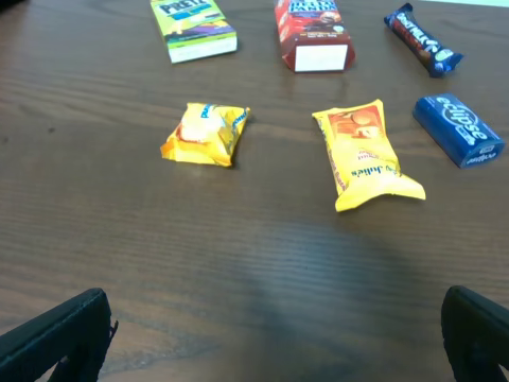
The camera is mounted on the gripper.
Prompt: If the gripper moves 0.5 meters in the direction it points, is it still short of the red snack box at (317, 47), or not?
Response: no

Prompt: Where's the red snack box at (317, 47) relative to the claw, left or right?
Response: right

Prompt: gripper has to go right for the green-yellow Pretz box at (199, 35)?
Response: no

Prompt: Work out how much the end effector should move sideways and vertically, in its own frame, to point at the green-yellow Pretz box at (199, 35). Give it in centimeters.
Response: 8 centimeters left, 7 centimeters up

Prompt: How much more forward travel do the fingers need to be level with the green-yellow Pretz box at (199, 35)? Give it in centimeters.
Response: 34 centimeters

